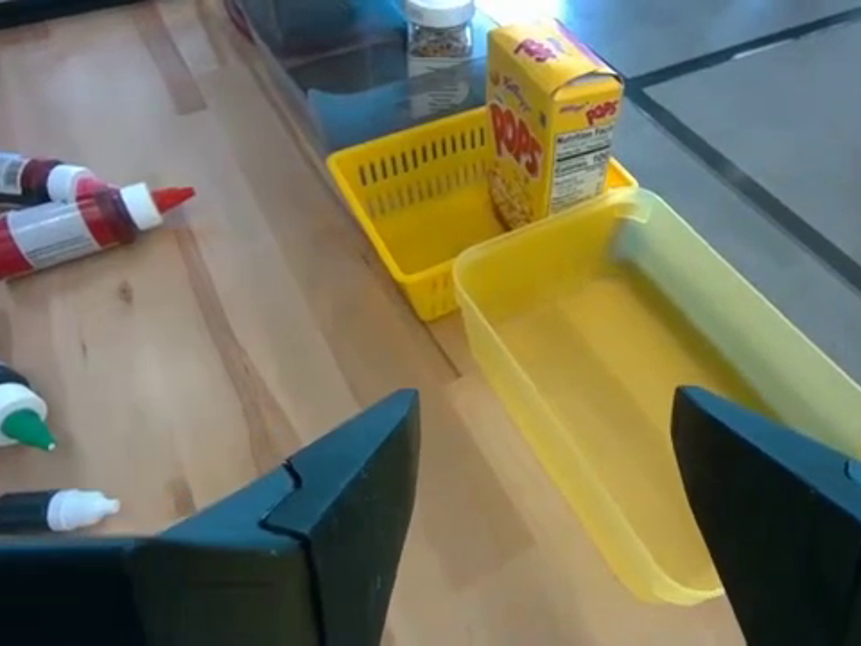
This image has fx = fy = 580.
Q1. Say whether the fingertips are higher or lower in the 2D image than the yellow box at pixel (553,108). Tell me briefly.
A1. In the 2D image, the fingertips appear lower than the yellow box at pixel (553,108).

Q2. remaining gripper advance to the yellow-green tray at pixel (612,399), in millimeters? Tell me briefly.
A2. 186 millimetres from the fingertips.

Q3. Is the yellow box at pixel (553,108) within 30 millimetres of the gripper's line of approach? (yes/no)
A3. No

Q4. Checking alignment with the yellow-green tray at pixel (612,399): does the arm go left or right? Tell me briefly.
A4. My answer: right.

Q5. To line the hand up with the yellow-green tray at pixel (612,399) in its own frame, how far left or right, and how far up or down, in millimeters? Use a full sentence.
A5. It's 48 millimetres right and 97 millimetres down in the gripper's frame.

